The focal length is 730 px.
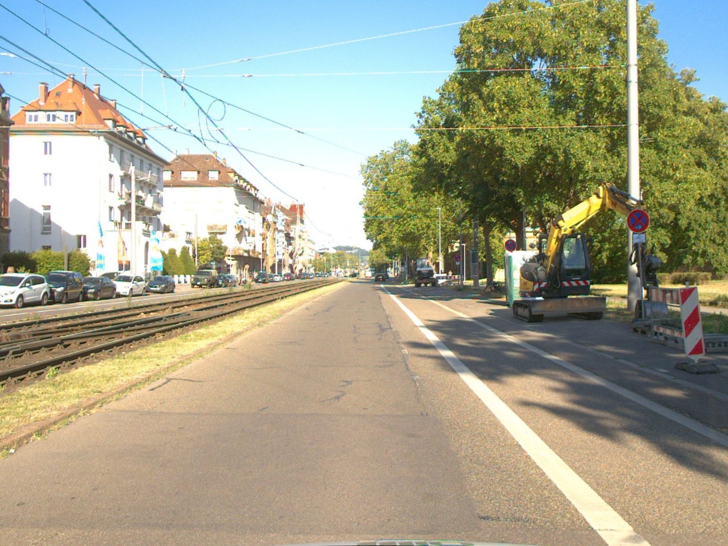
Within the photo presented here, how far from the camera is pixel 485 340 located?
17.7 metres

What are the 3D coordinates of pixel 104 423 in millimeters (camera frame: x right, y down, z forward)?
(-2657, 1475, 7600)

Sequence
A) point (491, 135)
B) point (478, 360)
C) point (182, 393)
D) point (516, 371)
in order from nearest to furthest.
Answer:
point (182, 393) < point (516, 371) < point (478, 360) < point (491, 135)

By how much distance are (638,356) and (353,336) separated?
22.9ft

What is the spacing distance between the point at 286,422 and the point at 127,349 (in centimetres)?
818

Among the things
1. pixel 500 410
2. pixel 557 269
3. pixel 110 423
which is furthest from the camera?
pixel 557 269

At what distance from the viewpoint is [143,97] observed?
68.4ft

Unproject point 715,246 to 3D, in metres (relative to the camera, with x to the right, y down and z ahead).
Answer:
(22.99, -1.62, 47.73)

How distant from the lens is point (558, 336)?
18027 mm

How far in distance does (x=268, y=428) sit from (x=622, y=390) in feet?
18.1

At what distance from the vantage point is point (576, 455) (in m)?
6.61

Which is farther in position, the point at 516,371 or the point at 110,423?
the point at 516,371

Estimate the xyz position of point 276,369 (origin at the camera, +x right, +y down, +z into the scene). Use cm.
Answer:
(-141, 148, 1187)

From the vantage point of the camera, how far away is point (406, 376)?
36.4 ft

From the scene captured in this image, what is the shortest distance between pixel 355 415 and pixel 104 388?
10.7 feet

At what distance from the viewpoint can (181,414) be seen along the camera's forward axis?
8.15 metres

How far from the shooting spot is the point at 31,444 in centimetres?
652

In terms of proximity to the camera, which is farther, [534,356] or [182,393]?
[534,356]

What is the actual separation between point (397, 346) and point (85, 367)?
20.6 feet

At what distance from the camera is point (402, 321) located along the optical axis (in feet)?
76.3

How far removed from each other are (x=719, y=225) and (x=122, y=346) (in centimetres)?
4649

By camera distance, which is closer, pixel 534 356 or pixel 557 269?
pixel 534 356

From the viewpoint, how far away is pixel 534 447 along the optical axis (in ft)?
21.8
